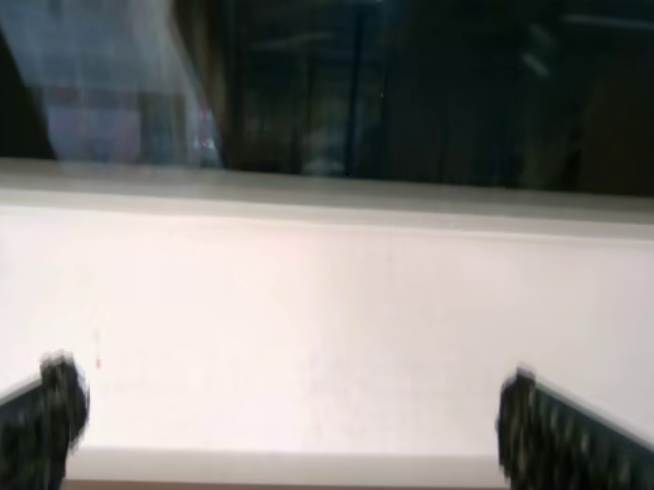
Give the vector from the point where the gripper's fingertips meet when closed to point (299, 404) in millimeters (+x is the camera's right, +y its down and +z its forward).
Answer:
(-30, 180, 494)

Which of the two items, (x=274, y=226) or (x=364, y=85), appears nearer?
(x=274, y=226)

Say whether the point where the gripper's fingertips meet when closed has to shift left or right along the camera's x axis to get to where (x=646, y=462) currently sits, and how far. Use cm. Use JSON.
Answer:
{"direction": "right", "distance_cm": 5.4}

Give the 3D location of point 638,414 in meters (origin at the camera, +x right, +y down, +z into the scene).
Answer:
(0.451, 0.247, 0.678)

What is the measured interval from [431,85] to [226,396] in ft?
1.612

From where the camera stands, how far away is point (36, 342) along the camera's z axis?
52.0cm

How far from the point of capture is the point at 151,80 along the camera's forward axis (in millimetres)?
527

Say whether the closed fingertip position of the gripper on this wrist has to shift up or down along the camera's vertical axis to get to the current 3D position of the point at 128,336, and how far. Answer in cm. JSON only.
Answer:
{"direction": "down", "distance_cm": 8.2}

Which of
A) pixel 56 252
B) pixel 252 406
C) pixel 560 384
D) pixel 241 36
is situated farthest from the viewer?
pixel 560 384

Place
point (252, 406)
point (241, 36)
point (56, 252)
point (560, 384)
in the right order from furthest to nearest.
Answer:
1. point (560, 384)
2. point (252, 406)
3. point (241, 36)
4. point (56, 252)

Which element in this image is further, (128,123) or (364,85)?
(364,85)

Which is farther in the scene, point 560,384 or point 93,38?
point 560,384

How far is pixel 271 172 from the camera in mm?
581

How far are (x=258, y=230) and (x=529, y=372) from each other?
1.384ft

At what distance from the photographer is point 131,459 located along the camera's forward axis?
1.863ft

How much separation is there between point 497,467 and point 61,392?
0.701 m

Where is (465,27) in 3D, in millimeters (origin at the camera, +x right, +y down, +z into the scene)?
(178, -283, 588)

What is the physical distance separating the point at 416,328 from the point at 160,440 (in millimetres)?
371

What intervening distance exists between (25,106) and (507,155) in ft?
2.073

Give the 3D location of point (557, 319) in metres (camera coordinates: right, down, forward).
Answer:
(0.312, 0.101, 0.626)

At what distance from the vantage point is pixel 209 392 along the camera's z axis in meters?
0.566

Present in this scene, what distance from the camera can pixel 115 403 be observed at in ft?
1.807

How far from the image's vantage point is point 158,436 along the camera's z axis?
56.8 centimetres

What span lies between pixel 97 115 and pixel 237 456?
48.2 centimetres

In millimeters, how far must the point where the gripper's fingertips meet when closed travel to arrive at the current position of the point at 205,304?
473

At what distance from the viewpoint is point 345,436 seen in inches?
23.98

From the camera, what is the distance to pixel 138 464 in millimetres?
567
